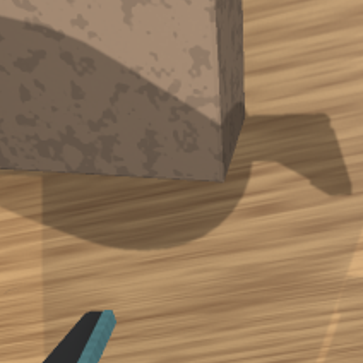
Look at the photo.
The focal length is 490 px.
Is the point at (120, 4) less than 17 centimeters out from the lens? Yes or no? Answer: yes
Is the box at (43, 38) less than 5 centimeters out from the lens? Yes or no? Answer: no
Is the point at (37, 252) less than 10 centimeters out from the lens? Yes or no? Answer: no
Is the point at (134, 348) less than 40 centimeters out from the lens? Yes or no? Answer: yes
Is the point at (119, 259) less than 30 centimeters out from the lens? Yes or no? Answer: yes
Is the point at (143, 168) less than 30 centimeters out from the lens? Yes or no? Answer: yes
